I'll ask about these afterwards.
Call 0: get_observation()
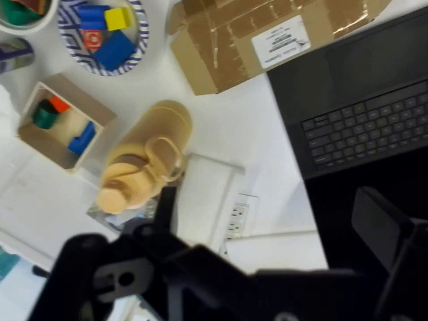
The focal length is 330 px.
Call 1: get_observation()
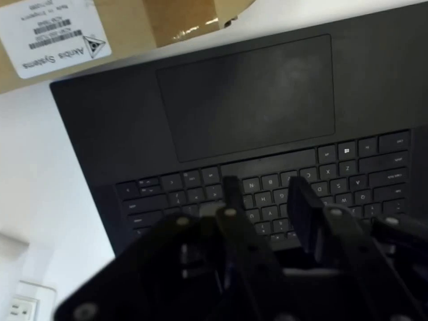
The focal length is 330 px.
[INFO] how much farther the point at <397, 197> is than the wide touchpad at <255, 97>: 2 in
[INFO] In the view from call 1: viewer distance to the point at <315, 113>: 12 in
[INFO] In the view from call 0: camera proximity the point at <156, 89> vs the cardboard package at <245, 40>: the cardboard package at <245, 40>
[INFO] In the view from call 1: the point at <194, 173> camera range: 12 in
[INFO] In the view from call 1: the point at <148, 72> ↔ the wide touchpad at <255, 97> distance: 4 in
